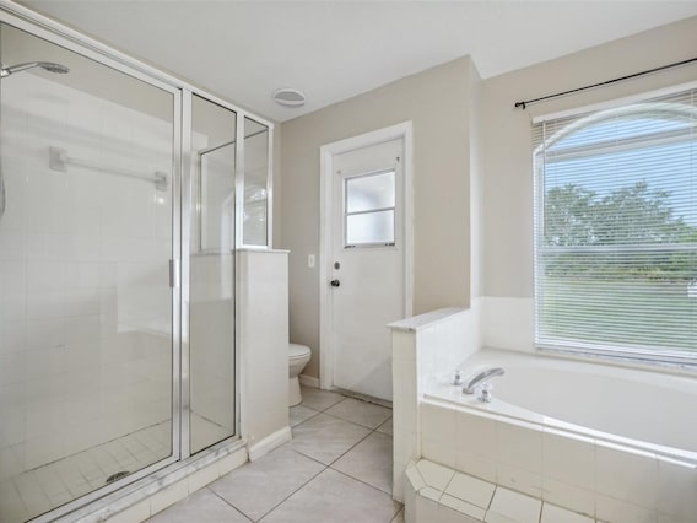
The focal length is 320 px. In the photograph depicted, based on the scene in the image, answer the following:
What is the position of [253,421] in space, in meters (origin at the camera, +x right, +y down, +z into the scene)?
(-0.52, 0.89, 1.82)

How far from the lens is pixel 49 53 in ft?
4.70

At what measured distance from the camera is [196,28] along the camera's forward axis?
1931 mm

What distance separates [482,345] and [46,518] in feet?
7.79

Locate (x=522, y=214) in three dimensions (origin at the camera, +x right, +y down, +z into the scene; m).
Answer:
(1.21, -0.33, 2.17)

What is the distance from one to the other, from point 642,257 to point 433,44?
179 centimetres

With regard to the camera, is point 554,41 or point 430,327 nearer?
point 430,327

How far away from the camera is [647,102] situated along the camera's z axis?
178 cm

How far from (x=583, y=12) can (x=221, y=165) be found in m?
2.18

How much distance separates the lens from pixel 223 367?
186cm

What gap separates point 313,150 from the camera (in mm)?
2874

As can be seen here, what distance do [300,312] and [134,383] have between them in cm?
133

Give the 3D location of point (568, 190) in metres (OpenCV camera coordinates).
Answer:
(1.44, -0.46, 2.03)

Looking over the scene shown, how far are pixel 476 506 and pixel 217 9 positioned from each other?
2609 millimetres

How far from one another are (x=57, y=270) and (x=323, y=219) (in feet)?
5.60

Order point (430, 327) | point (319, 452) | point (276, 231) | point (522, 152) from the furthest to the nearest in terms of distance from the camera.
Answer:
point (276, 231) > point (522, 152) > point (319, 452) > point (430, 327)

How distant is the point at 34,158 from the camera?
158 centimetres

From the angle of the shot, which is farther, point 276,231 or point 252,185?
point 276,231

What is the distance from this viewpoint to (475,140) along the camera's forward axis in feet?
7.08

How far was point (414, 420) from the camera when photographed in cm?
144

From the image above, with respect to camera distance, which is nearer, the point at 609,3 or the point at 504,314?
the point at 609,3

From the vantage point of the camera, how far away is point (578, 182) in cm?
200

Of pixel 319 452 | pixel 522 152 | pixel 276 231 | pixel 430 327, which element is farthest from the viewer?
pixel 276 231
